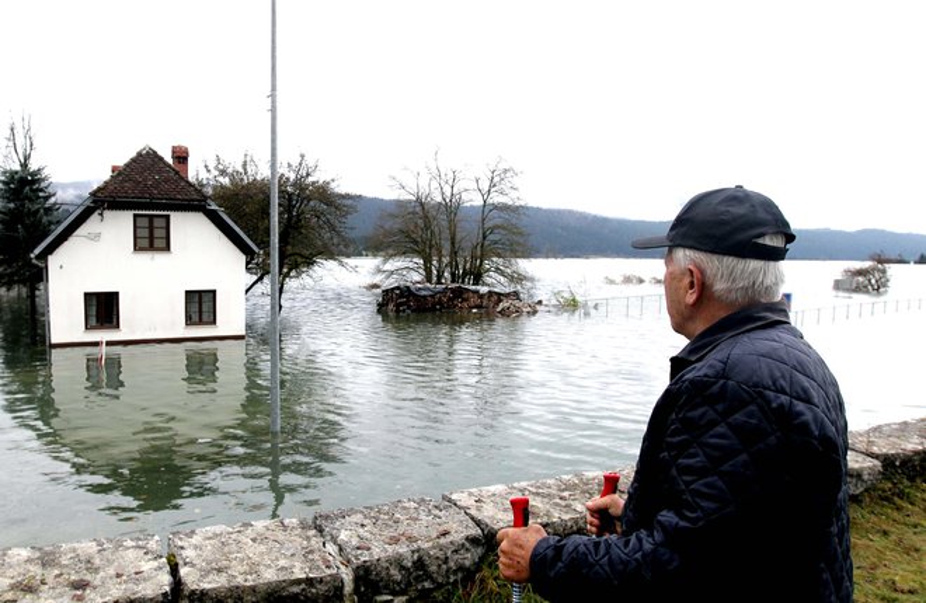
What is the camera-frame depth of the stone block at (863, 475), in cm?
477.7
